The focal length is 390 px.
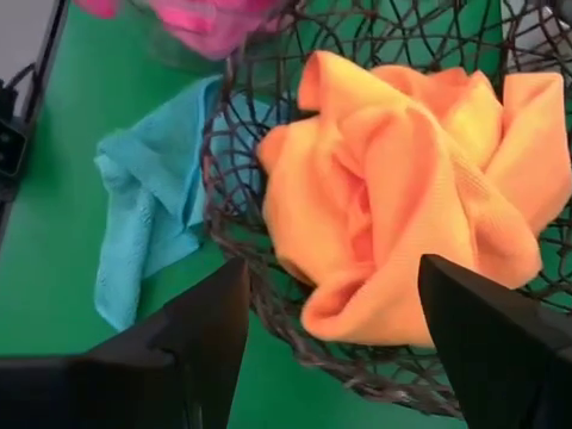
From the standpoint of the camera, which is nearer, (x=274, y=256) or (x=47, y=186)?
(x=274, y=256)

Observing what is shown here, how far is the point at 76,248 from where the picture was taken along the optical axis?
346 millimetres

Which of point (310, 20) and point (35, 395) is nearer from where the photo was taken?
point (35, 395)

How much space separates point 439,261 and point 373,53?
0.932 ft

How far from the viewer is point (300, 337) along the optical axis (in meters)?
0.21

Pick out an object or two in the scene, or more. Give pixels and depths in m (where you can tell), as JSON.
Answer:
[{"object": "black wire-mesh bowl", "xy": [293, 334]}, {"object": "orange towel", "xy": [416, 203], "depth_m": 0.194}]

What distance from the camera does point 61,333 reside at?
32.6 centimetres

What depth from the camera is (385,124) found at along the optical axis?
200 millimetres

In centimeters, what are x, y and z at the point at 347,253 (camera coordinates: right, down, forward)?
(3.8, 2.4, 23.6)

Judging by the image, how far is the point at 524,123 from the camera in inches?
9.38

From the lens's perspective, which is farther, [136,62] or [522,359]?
[136,62]

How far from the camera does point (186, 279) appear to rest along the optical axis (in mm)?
331

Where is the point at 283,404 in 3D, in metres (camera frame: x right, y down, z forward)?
(-0.002, 0.146, 0.298)

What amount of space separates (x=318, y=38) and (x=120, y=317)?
0.910 feet

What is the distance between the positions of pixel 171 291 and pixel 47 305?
107 mm

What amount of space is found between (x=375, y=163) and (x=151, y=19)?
338mm

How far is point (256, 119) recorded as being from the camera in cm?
31.1

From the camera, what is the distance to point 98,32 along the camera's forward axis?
0.42 m
